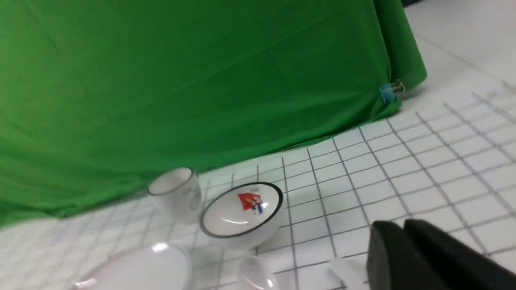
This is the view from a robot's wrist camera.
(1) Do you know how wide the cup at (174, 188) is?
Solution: roughly 0.069 m
